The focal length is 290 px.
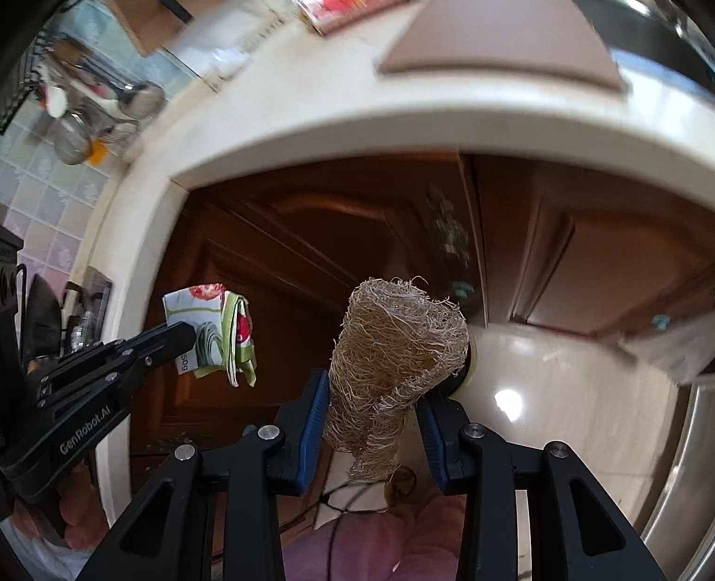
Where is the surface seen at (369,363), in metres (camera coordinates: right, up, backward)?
(0.004, -0.026, -0.100)

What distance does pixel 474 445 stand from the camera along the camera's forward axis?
0.07 meters

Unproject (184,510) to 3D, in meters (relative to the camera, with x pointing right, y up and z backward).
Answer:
(-0.042, -0.051, -0.044)

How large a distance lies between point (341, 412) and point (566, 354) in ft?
2.90

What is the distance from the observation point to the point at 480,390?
79.0 centimetres

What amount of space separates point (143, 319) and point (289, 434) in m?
0.40

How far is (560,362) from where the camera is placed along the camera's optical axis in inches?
27.59

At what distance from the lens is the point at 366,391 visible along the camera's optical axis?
4.03 inches

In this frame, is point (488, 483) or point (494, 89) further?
point (494, 89)

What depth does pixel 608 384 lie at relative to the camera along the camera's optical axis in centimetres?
60.3

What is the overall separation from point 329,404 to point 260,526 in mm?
63

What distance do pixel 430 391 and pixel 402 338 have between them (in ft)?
0.08

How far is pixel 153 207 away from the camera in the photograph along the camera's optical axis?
0.32m

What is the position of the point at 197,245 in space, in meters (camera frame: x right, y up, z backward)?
(-0.267, 0.078, -0.427)

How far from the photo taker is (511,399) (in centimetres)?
73.8

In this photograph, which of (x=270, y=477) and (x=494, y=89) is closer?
(x=270, y=477)

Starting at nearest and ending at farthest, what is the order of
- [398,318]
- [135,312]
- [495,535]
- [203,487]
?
[495,535], [203,487], [398,318], [135,312]

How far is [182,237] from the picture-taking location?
1.288 feet

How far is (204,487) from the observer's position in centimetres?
6.0

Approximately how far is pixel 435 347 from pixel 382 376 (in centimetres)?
2.2

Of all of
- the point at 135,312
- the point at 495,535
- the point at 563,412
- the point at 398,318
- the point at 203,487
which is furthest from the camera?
the point at 563,412

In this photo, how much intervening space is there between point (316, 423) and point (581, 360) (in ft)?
3.03

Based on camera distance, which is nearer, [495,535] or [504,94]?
[495,535]
